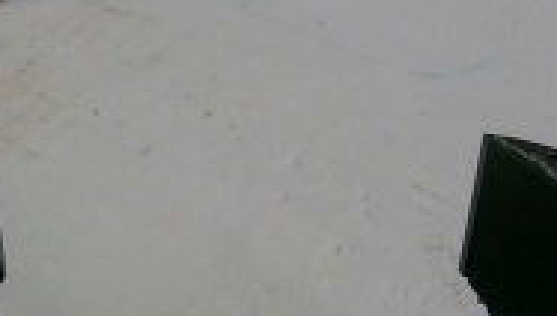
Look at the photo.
Pixel (466, 189) lies at roughly 23.9 cm from the camera.
Looking at pixel (358, 1) and pixel (93, 171), the one further back is pixel (358, 1).
Seen from the camera, pixel (492, 287) lies at a depth of 11.4 cm.
In this photo, of pixel (43, 189) and pixel (239, 13), the one closer to the camera is pixel (43, 189).
The distance from pixel (287, 231) to pixel (358, 1) is 15.8 cm.
